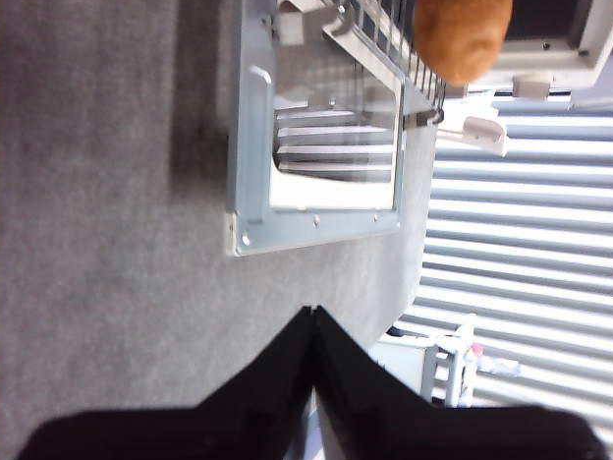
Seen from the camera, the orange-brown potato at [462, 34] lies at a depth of 0.262 m.
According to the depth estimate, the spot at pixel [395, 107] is 0.445 m from the camera.
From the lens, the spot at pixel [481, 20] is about 0.256 m away.
